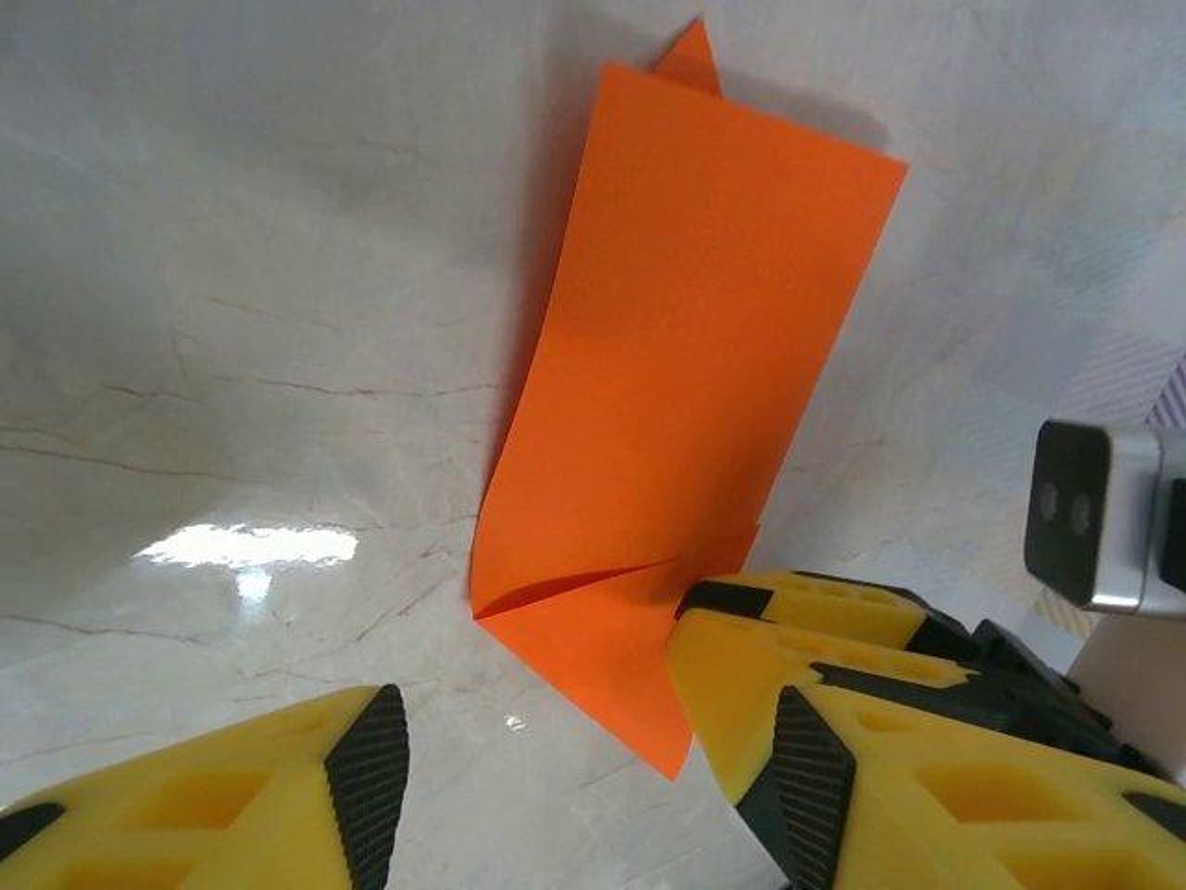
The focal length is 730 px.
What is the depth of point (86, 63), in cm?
7.2
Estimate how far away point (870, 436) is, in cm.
23.7
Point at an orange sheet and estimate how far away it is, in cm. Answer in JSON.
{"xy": [727, 223], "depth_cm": 14.0}
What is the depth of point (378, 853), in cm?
8.4
